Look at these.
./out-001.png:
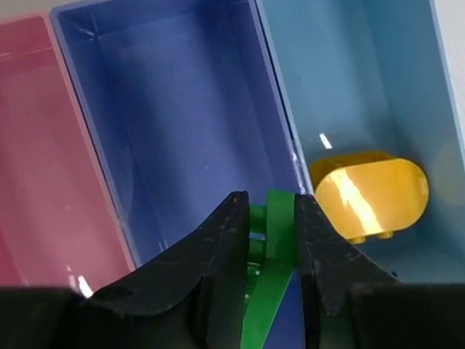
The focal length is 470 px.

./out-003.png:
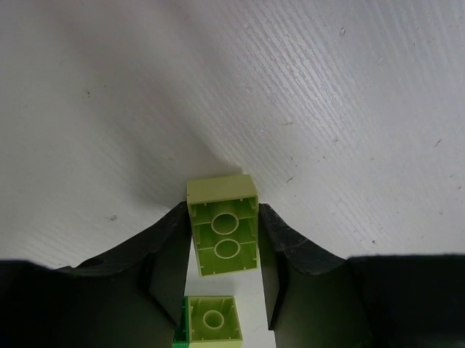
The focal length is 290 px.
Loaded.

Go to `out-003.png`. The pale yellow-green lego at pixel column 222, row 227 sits 5.3 in from the camera.
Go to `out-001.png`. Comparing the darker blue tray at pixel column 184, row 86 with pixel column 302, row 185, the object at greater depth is the darker blue tray at pixel column 184, row 86.
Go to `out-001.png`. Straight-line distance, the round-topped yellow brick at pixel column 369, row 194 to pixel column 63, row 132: 6.2 in.
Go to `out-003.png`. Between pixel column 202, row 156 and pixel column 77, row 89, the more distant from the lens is pixel column 202, row 156.
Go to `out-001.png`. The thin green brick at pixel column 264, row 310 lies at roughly 6.0 in from the camera.
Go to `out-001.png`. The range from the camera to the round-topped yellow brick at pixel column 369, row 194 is 9.2 in.
